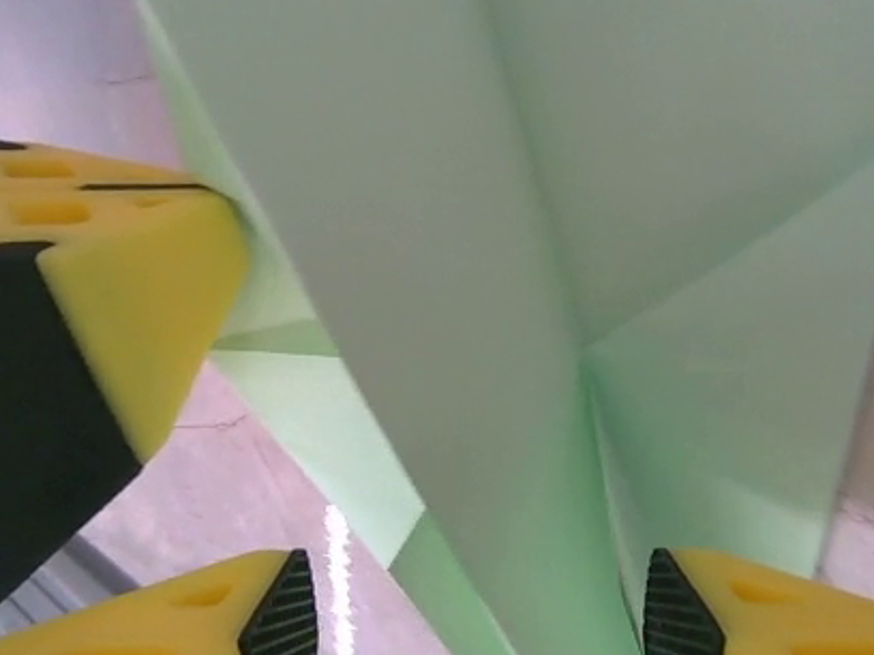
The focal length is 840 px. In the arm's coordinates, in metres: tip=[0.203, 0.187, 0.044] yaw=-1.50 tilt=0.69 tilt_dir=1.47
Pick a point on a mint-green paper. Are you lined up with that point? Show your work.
Mint-green paper: at (553, 99)
Going straight down, the gripper lands at: (641, 450)
Error right in the picture: about -0.016 m
Error up in the picture: about 0.048 m
Picture right, in the arm's axes = (cos(yaw), sin(yaw)) = (cos(-1.50), sin(-1.50)) = (0.071, -0.997)
Picture up, in the arm's axes = (-sin(yaw), cos(yaw)) = (0.997, 0.071)
Move = error right * picture right + error up * picture up = -0.016 * (0.071, -0.997) + 0.048 * (0.997, 0.071) = (0.047, 0.019) m
Target = tip + move = (0.203, 0.187) + (0.047, 0.019) = (0.250, 0.206) m
Length of the move = sqrt(0.047^2 + 0.019^2) = 0.051 m
Lined up (within 0.02 m)? 0.051 >= 0.02, so no
